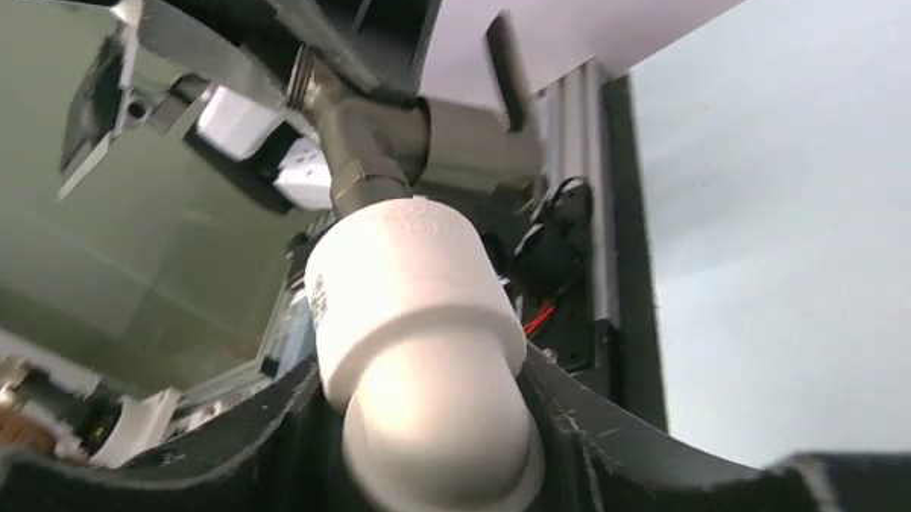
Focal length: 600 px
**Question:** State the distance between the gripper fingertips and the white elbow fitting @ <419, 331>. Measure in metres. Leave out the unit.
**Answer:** 0.036

